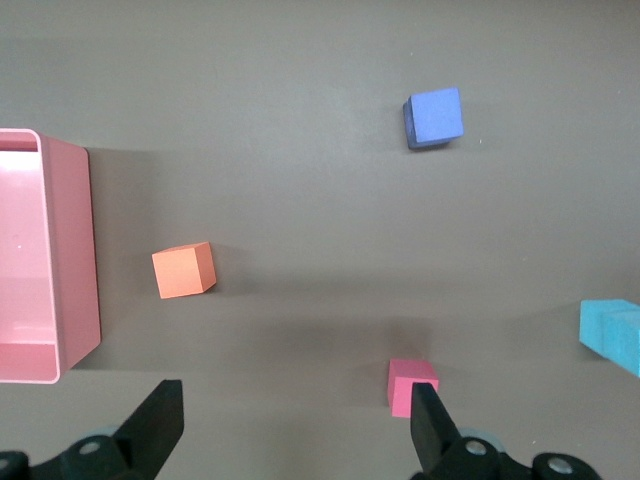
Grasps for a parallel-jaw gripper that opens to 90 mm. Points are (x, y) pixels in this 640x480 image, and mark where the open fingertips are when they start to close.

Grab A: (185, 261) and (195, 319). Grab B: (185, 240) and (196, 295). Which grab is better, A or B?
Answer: B

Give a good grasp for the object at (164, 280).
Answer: [[174, 241], [202, 295]]

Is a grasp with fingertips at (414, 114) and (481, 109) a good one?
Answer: No

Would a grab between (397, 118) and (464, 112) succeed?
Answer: Yes

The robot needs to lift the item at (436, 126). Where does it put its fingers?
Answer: [[398, 127], [465, 115]]

